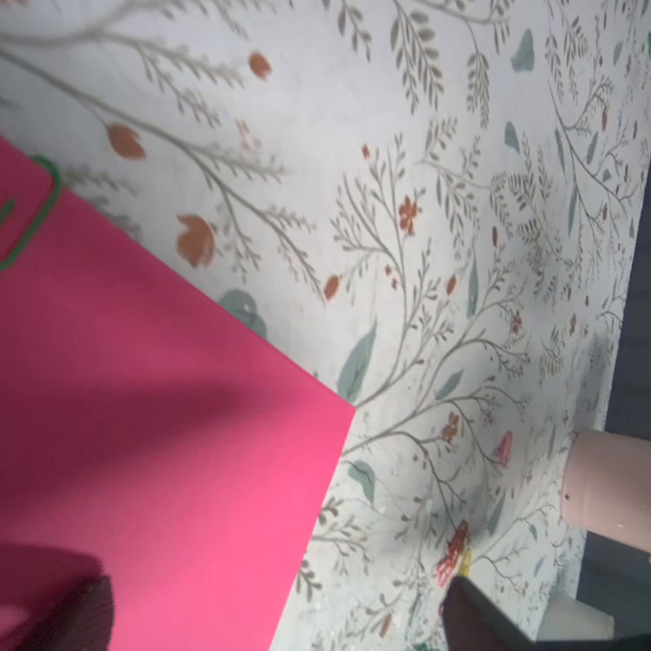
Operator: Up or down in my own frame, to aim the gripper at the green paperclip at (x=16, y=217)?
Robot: It's up.
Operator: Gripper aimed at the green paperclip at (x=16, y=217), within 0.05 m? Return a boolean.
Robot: False
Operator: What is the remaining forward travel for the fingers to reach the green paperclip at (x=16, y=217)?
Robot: 0.7 in ahead.
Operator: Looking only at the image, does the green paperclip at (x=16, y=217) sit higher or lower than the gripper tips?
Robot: In the image, the green paperclip at (x=16, y=217) appears higher than the gripper tips.
